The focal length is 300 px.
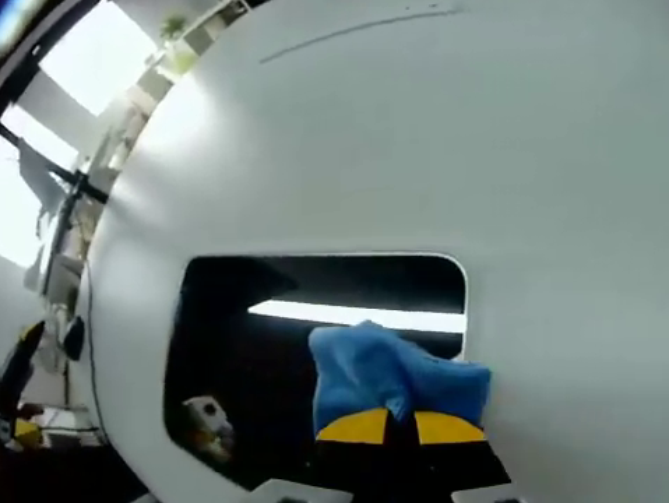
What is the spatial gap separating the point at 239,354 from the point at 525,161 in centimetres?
21.8

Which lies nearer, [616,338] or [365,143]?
[616,338]

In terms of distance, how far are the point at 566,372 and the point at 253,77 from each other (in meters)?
0.475

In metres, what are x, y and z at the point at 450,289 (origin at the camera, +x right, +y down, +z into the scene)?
(0.056, 0.018, 0.134)

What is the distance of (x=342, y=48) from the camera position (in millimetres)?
295

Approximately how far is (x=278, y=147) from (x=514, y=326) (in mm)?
231

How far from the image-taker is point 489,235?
0.139m

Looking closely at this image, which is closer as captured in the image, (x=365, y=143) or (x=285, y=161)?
(x=365, y=143)

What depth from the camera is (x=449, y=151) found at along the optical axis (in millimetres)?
171

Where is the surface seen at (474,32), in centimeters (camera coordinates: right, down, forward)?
(12.7, -23.1, 21.6)

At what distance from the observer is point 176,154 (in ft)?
1.256

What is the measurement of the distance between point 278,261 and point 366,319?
74 mm

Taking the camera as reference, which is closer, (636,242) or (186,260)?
(636,242)

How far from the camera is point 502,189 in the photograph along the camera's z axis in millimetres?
145

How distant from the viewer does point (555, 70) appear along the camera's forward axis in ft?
0.522

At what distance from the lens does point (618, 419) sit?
7.2 cm

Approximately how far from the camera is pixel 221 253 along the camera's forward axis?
23.2 cm

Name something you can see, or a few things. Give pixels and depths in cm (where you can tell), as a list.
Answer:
- cloth [393, 372]: 10.5 cm
- table [553, 146]: 13.9 cm
- mirror [260, 341]
